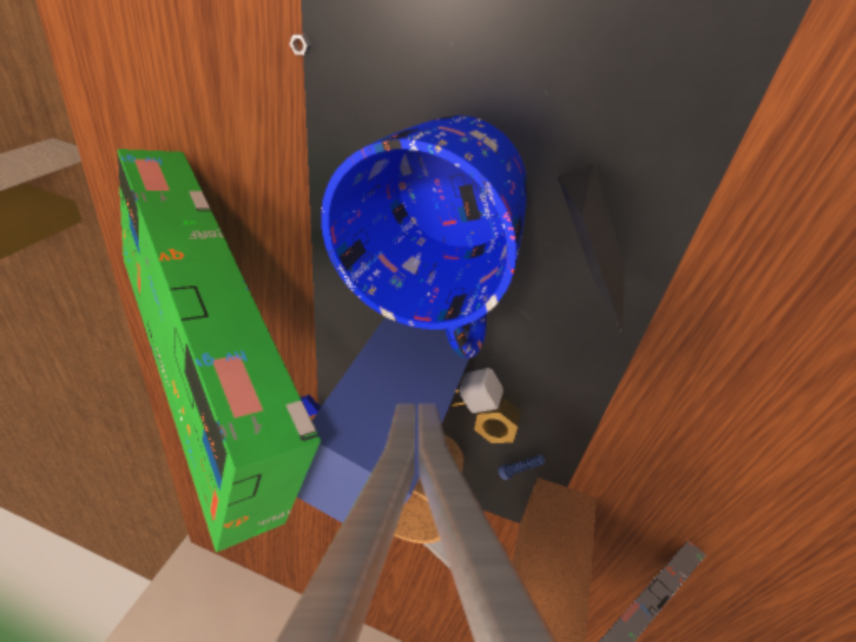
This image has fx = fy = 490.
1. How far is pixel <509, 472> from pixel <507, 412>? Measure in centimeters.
7.4 centimetres
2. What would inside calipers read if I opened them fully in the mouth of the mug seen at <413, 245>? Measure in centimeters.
9.2 centimetres
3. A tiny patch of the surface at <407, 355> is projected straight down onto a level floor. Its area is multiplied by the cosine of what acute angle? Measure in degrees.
90°
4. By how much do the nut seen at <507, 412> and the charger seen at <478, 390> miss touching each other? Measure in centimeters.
0.6 centimetres
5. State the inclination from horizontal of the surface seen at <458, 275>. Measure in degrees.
83°
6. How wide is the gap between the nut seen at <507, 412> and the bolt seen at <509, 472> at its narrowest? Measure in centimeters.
3.1 centimetres
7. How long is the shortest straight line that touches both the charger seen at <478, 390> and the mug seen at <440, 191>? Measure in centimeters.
5.6 centimetres
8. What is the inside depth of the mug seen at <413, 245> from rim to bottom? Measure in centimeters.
7.6 centimetres
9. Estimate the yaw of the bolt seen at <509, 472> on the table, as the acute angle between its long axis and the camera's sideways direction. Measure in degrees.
45°
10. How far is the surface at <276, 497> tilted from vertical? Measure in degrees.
37°
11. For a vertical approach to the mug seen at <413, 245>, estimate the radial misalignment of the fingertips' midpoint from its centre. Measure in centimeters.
4.4 centimetres
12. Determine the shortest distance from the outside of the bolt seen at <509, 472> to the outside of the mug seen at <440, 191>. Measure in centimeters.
14.7 centimetres
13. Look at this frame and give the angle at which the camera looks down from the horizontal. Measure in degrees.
50°
